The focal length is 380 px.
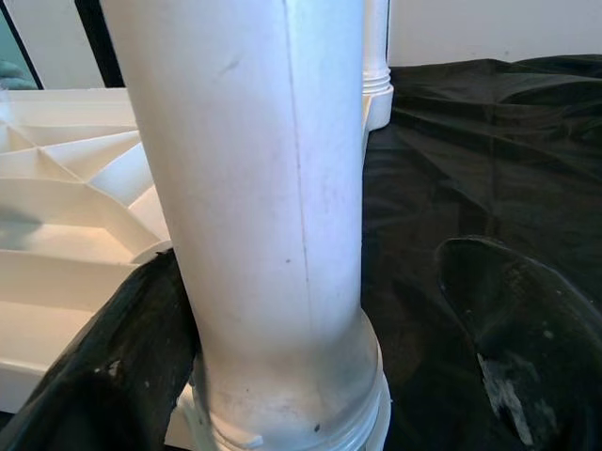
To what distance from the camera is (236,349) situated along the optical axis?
0.072 metres

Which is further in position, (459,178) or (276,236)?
(459,178)

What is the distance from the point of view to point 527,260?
0.071m

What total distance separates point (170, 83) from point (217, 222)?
2.1cm

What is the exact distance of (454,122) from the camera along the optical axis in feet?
1.233

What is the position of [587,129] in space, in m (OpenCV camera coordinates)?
(0.243, -0.078, 0.325)

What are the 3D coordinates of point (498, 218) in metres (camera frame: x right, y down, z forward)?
(0.119, -0.001, 0.231)

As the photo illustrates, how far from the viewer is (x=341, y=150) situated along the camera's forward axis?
61mm

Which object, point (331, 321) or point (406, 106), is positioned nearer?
point (331, 321)

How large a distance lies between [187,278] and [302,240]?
0.080 feet

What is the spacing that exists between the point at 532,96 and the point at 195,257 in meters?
0.451

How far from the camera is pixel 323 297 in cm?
6.8

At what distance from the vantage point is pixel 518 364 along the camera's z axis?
0.066m

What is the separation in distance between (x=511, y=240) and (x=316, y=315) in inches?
7.32

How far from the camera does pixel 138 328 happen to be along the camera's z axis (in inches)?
2.44

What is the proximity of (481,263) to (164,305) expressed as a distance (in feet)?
0.207

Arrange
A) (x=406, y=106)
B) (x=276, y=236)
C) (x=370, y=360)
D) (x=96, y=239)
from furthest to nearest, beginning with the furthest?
(x=406, y=106) → (x=96, y=239) → (x=370, y=360) → (x=276, y=236)

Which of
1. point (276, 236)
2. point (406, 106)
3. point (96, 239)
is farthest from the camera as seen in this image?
point (406, 106)

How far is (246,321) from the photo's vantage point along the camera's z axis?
0.223ft

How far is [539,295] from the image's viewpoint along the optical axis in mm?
65

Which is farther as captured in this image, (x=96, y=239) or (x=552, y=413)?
(x=96, y=239)

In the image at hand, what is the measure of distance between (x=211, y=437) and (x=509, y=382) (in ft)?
0.207

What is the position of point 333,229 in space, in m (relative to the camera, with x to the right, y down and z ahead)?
(0.005, 0.002, 0.064)
